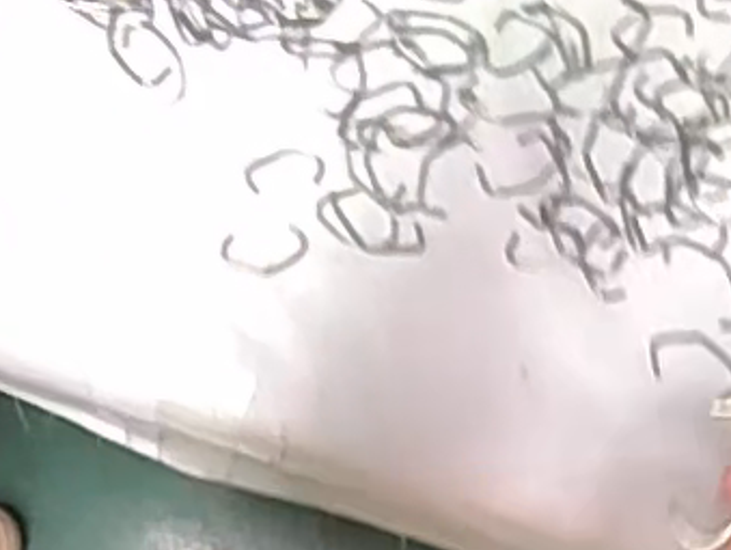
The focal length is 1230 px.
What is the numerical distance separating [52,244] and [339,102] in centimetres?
12.3

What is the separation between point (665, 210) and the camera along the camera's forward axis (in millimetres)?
482

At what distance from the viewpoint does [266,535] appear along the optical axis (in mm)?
1194

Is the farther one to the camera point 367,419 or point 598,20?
point 598,20

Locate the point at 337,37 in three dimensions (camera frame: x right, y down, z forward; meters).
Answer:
(-0.011, -0.093, 0.485)

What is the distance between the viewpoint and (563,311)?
467 mm

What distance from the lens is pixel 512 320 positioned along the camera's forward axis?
0.465m

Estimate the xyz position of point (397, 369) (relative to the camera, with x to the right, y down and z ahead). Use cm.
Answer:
(1.2, 3.5, 45.3)

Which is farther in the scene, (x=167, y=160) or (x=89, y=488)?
(x=89, y=488)

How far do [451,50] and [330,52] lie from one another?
0.048m

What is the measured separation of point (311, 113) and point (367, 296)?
0.250ft

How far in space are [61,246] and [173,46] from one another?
9.1cm

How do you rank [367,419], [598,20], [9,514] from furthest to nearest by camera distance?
[9,514] → [598,20] → [367,419]

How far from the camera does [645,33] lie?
1.634 feet

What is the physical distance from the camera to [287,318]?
452 mm

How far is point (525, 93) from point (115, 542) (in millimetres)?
829

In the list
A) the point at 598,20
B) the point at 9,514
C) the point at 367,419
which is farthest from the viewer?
the point at 9,514

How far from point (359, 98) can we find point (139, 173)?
90mm

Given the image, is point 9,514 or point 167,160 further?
point 9,514

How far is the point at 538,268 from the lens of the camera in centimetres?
47.0

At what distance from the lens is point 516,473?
17.82 inches

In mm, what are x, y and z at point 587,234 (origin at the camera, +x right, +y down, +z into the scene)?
(84, -16, 474)

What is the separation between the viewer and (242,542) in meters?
1.190
